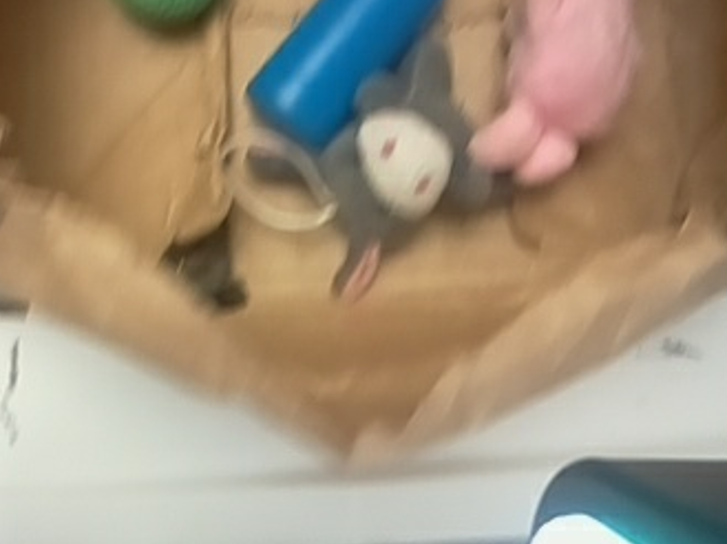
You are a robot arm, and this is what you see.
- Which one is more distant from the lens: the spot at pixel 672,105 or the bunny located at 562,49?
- the spot at pixel 672,105
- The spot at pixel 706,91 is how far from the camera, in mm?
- 270 mm
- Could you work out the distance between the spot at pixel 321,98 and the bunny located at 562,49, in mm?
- 73 mm
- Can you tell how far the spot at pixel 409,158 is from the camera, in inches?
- 9.0 in
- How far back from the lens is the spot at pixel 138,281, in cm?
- 13.6 cm
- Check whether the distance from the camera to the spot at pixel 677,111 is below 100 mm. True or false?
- false
